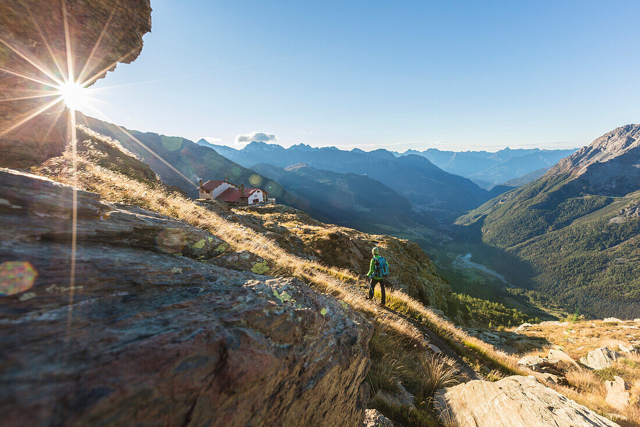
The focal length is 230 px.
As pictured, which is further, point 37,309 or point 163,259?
point 163,259

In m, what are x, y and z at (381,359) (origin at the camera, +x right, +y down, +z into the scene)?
(1.84, 4.33, 6.78)

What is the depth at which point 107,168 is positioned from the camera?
1299 centimetres

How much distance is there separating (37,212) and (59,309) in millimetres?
2120

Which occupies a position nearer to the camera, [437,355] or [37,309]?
[37,309]

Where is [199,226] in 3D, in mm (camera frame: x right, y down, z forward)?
(-4649, 504, 8797)

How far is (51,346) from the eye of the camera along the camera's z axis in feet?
6.99

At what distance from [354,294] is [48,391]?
30.6ft

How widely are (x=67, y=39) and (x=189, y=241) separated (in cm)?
1097

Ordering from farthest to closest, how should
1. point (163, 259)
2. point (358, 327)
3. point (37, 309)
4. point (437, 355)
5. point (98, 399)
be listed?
point (437, 355) > point (358, 327) > point (163, 259) > point (37, 309) > point (98, 399)

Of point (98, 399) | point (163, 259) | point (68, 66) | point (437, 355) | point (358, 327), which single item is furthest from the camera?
point (68, 66)

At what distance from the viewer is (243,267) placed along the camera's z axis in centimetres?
652

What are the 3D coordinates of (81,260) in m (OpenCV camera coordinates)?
(-3.49, 0.69, 3.34)

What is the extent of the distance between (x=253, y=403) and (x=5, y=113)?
16205 mm

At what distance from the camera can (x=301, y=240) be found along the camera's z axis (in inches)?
912

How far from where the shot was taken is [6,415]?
1.62 meters

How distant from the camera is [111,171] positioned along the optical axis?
1159 cm

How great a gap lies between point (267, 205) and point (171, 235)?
52.6 metres

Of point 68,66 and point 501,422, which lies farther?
point 68,66

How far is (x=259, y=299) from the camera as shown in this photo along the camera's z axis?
4188 millimetres

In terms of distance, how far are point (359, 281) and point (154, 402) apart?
534 inches

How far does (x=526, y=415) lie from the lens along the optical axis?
17.1ft

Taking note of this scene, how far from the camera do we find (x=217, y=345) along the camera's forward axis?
2.94 meters
